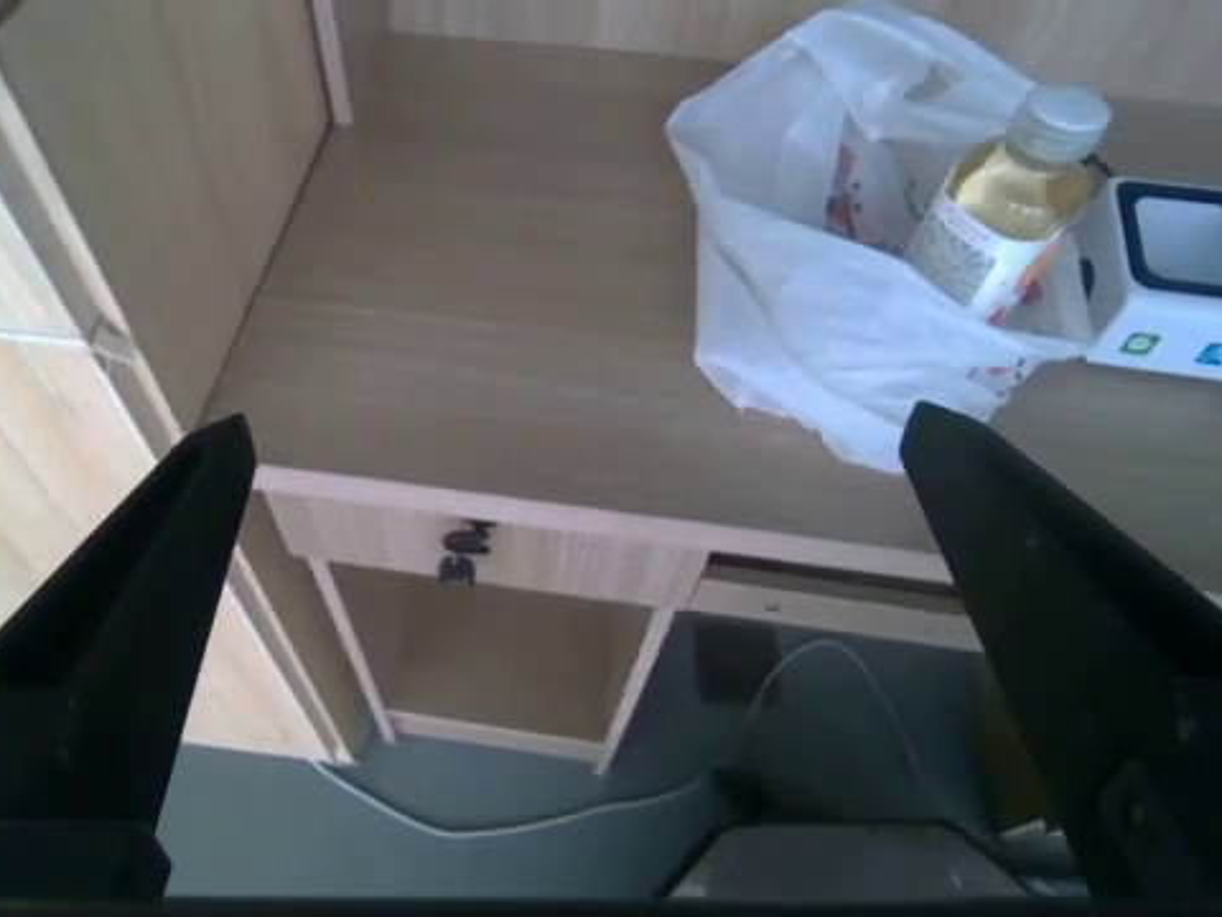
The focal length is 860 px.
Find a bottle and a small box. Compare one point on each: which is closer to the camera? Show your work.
Bottle: at (1019, 187), depth ≈ 41.1 cm
Small box: at (1190, 304), depth ≈ 48.6 cm
Compare the depths: 41.1 < 48.6
Closer to the camera: bottle
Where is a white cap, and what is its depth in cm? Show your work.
Pixel: (1060, 123)
Edges: (1020, 103), (1098, 141)
Size in the image = √((1098 − 1020)² + (141 − 103)²) = 87 px
Physical size ≈ 3.8 cm
Distance from the camera = focal length × physical size / size in the image = 860 × 3.8 / 87 = 37.6 cm
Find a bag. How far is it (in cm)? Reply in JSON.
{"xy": [821, 138], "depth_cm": 59.3}
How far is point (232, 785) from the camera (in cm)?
104.3
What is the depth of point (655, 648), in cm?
68.8
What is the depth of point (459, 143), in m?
0.649
